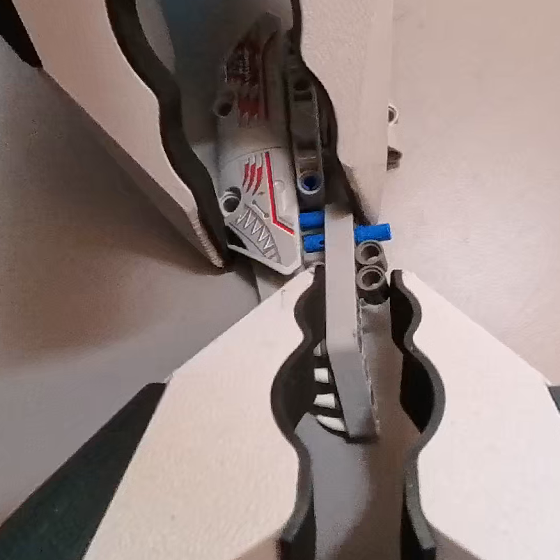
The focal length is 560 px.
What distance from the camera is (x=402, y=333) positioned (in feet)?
0.41

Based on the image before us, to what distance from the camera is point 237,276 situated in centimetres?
17.1

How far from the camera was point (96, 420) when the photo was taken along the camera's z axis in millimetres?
163

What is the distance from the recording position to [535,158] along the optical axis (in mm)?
168

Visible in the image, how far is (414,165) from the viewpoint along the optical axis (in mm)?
173

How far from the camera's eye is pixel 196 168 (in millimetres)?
157

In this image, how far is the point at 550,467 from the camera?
72 millimetres

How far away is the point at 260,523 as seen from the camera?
7.0cm

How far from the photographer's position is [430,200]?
169 millimetres
